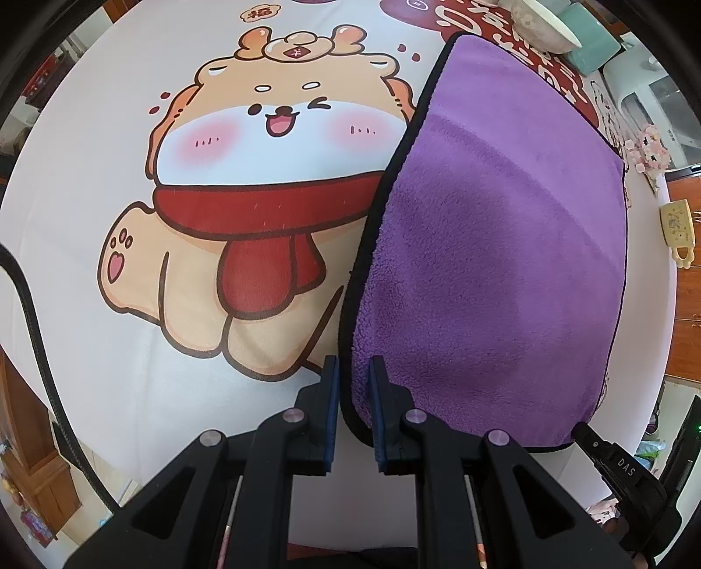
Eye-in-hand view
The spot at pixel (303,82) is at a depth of 136 mm.
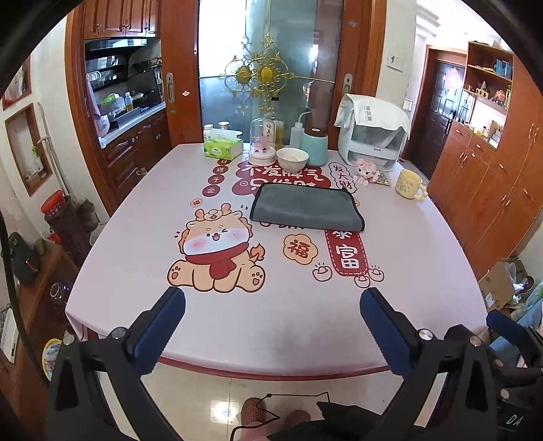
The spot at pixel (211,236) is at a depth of 489 mm.
